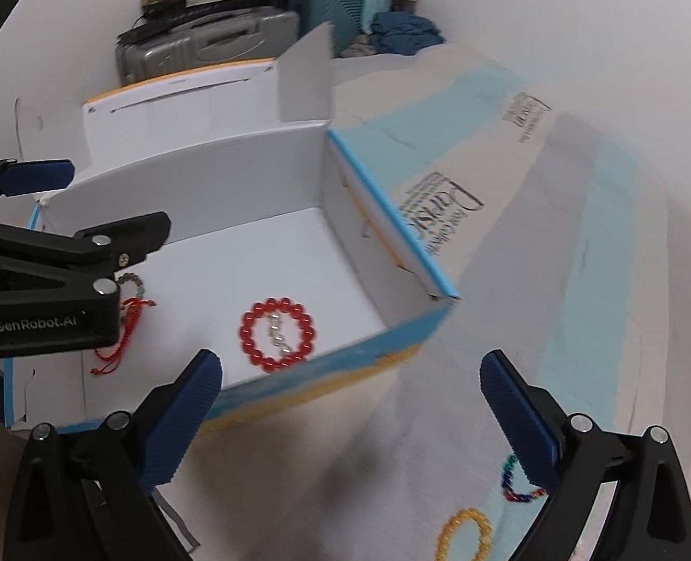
[INFO] which farther the bed seen at 607,291 vs the point at 203,194: The bed seen at 607,291.
[INFO] the point at 394,407 observed depth: 28.3 cm.
[INFO] which farther the point at 430,184 vs the point at 407,4: The point at 407,4.
[INFO] the point at 450,60 depth from viewpoint: 78.0 cm.
[INFO] the point at 275,131 z-depth: 30.0 cm.
[INFO] the point at 346,488 observed depth: 23.7 cm.
[INFO] measured distance the bed seen at 607,291 to the point at 346,488: 50.4 cm.
